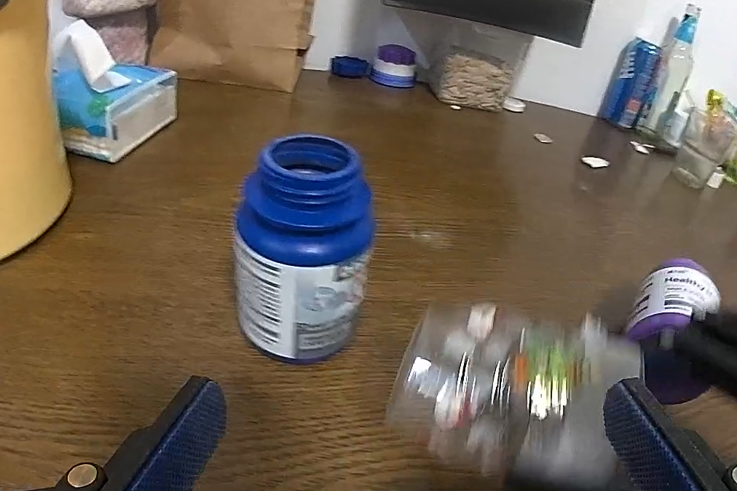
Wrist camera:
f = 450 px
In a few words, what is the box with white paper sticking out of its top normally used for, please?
Dispensing tissues
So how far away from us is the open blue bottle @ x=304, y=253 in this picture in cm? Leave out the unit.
17.1
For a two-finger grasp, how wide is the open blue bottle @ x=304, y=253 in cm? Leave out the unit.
5.7
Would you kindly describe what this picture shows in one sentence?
An open blue bottle stands on a brown wooden table near a blurry clear container with colourful contents, with a tissue box, a paper bag and other containers around them.
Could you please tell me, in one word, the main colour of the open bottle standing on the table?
Blue
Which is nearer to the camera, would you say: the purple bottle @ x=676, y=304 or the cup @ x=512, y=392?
cup
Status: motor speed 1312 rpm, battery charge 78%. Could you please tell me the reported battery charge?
78%
